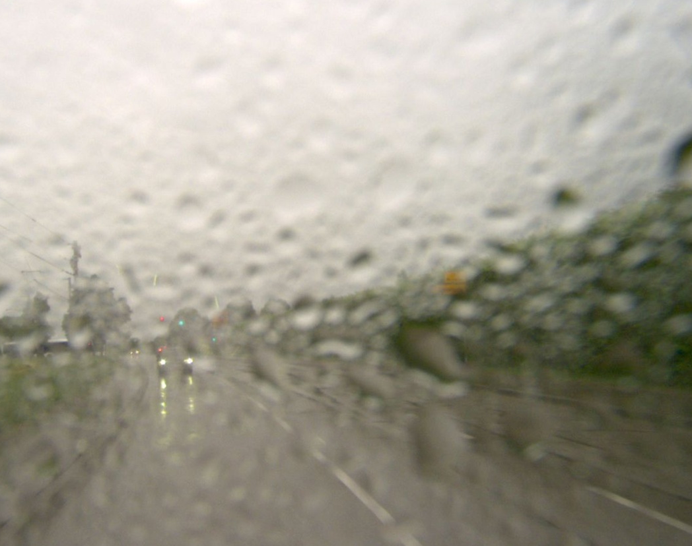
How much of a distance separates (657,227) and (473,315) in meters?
9.18

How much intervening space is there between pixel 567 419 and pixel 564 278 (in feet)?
20.8

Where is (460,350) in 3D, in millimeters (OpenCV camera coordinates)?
(3956, 3027, 23862)

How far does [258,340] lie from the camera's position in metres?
61.5

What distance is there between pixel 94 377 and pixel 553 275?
47.1 ft

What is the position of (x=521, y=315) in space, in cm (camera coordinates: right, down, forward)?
(497, 142, 1982)

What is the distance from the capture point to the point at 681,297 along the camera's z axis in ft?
43.2

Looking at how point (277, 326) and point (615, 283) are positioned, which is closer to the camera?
point (615, 283)

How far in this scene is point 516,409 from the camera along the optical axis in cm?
1349

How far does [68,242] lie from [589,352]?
23.1m

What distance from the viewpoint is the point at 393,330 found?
30.5 m

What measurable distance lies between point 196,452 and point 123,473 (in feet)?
4.80

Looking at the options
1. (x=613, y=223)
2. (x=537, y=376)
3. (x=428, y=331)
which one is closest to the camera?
(x=613, y=223)

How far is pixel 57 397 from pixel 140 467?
21.0 feet

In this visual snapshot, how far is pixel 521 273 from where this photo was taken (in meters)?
19.4

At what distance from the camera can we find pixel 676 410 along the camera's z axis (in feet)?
44.3

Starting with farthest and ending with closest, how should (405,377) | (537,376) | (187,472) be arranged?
(405,377) → (537,376) → (187,472)

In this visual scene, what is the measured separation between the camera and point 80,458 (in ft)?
24.5

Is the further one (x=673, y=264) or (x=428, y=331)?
(x=428, y=331)

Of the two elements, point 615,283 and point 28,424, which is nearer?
point 28,424

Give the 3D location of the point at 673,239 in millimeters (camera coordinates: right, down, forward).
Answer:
(5944, -498, 13345)

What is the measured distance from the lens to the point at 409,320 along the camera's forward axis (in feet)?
92.8

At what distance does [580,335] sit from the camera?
1691 cm
